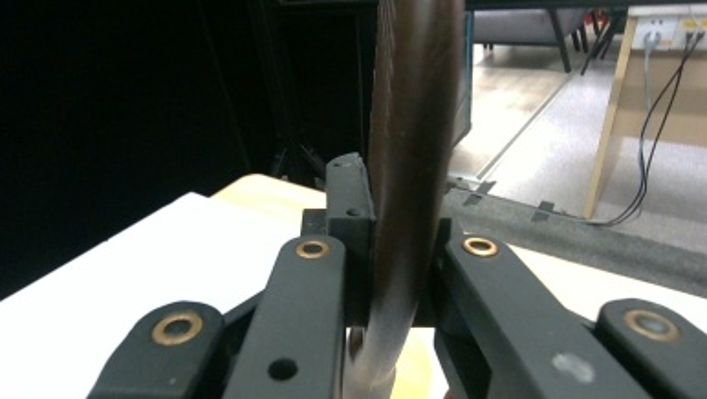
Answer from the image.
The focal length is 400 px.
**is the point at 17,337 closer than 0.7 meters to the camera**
Yes.

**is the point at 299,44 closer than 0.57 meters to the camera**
No.

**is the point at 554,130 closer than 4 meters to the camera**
Yes.

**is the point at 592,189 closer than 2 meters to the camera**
Yes.

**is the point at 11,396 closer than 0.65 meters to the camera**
Yes.

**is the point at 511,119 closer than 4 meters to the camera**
Yes.

